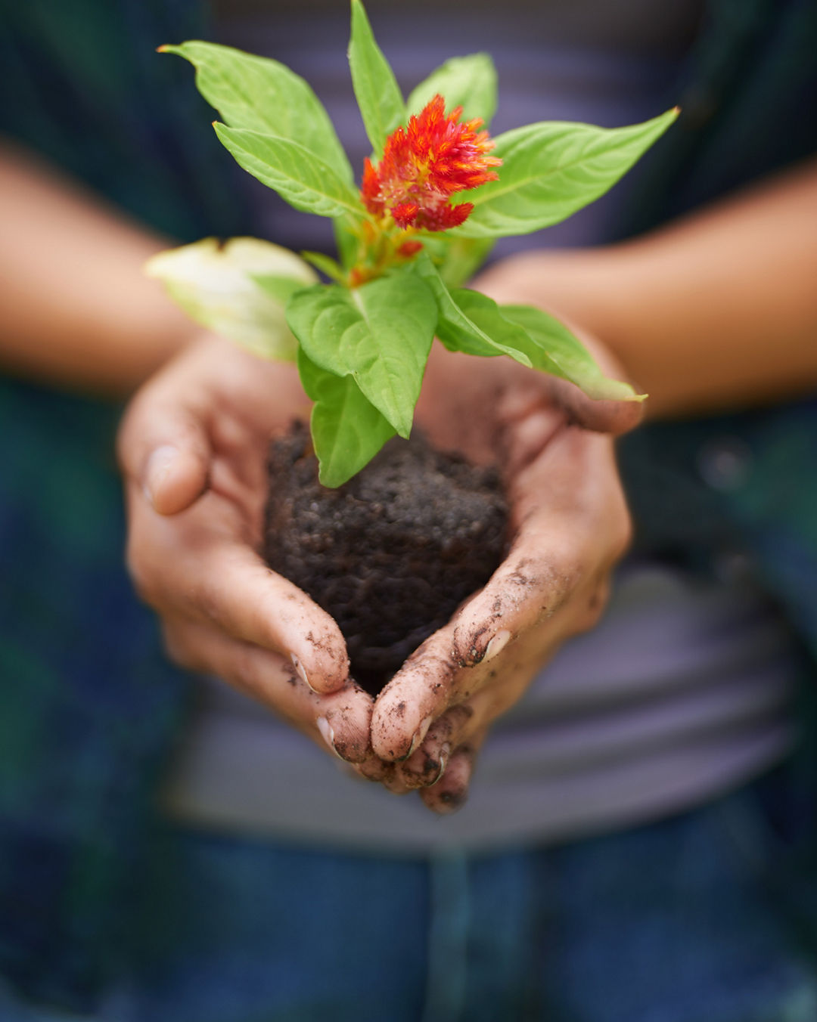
Determine the physical width of the celosia bloom. Tell me briefly.
Answer: Approximately 4.3 cm.
Any idea how far the celosia bloom at pixel (430, 168) is from the green leaf at pixel (554, 173)? Tell me briefly.
Answer: Approximately 4.5 cm.
I'm wondering whether the green leaf at pixel (554, 173) is less wide than 6 cm. (yes/no)
Answer: yes
What's the overall length of the green leaf at pixel (554, 173)? Tell me briefly.
Answer: close to 8.2 cm
